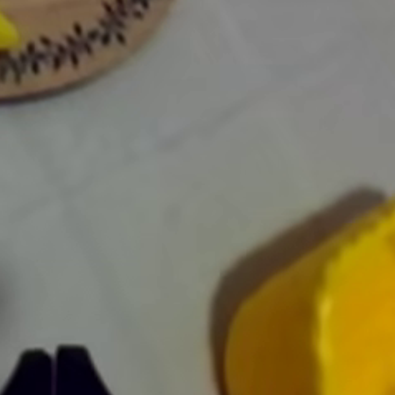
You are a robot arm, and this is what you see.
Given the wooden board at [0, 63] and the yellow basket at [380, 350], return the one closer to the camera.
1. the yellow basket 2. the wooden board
2
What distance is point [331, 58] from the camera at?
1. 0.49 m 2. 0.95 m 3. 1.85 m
1
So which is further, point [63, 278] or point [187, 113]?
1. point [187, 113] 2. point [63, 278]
1
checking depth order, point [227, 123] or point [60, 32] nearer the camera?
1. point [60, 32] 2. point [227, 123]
1
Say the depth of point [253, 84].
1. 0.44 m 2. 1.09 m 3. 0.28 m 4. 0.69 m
1
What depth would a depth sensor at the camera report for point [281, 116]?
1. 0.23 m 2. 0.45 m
2
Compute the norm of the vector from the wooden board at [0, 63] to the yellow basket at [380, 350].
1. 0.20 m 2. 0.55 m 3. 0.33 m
3
